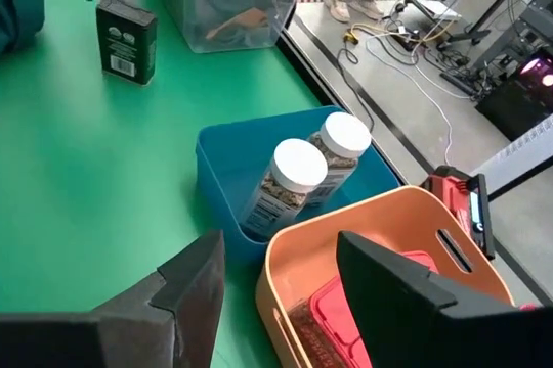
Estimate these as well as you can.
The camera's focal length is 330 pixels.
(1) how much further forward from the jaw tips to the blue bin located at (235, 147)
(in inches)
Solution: Approx. 9.8 inches.
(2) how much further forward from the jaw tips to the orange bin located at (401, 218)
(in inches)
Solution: Approx. 8.6 inches.
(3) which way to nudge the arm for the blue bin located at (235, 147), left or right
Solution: Left.
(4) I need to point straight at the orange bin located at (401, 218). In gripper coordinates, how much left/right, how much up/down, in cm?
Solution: 14.4 centimeters to the right, then 9.8 centimeters down.
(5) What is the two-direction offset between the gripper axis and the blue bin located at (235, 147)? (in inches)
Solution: 1.2 inches to the left, then 1.2 inches down.
